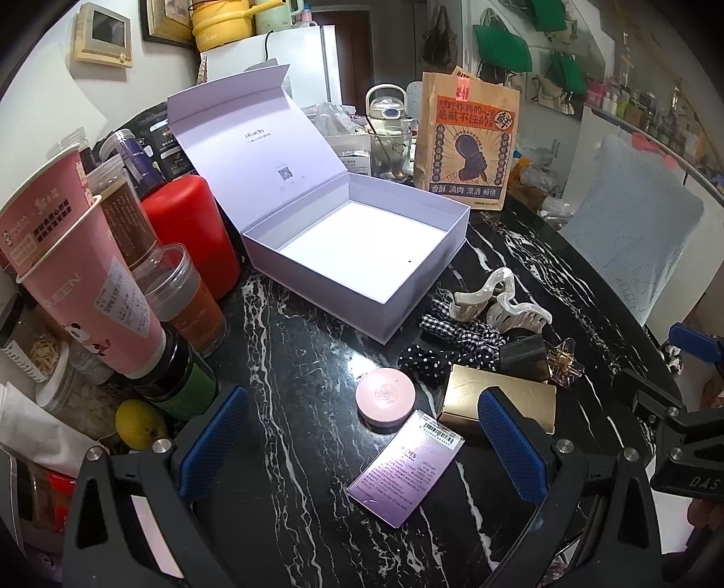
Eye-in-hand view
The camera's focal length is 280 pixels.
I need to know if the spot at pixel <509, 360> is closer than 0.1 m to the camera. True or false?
false
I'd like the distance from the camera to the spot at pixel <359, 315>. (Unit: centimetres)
27.4 cm
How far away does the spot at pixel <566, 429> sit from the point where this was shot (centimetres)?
19.6 cm
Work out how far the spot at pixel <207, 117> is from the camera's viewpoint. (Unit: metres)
0.303 m
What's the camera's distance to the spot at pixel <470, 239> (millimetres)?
392 mm
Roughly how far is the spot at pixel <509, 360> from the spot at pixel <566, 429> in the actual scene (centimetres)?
10.5 cm
